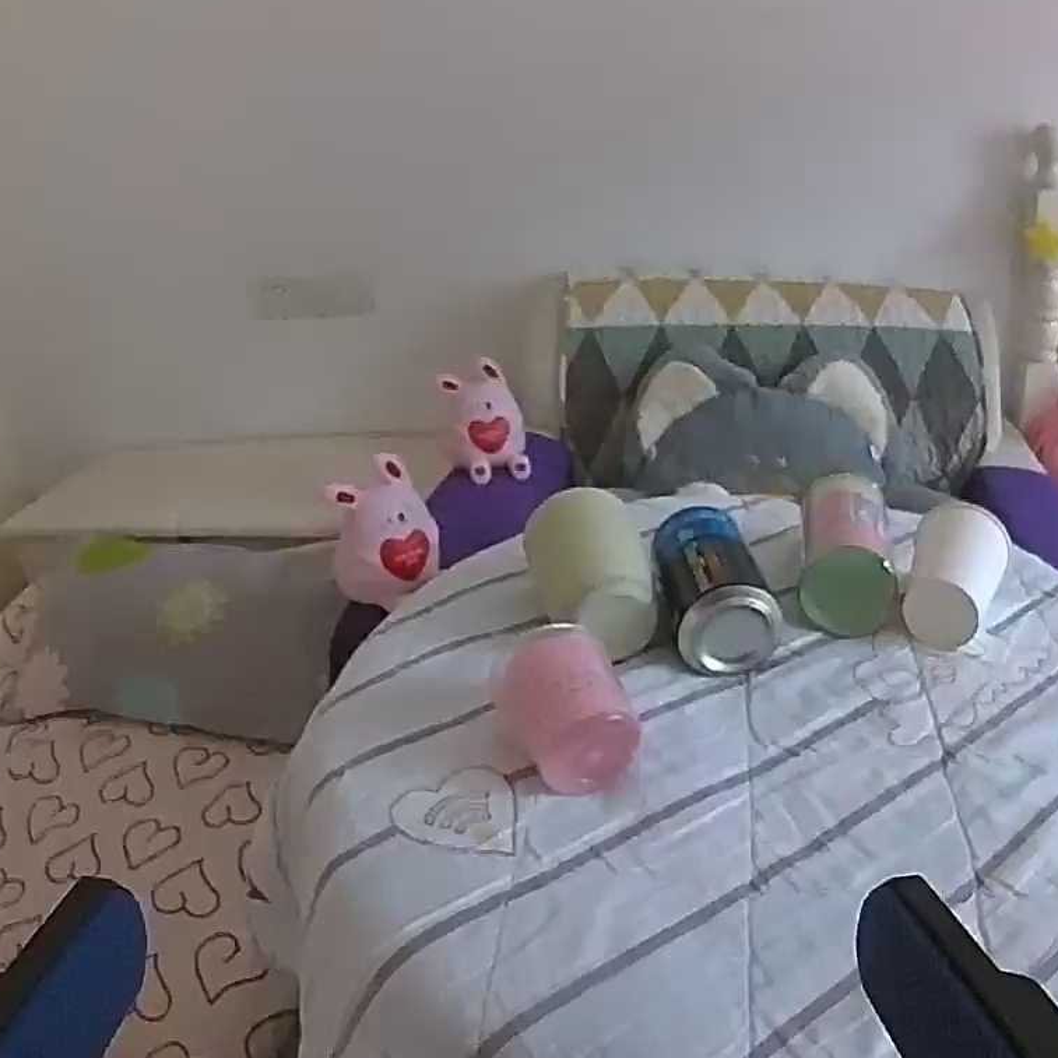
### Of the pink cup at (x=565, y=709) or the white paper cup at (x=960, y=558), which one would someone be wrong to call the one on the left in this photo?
The white paper cup

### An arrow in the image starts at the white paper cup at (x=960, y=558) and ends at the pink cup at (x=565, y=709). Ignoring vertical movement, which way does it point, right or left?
Left

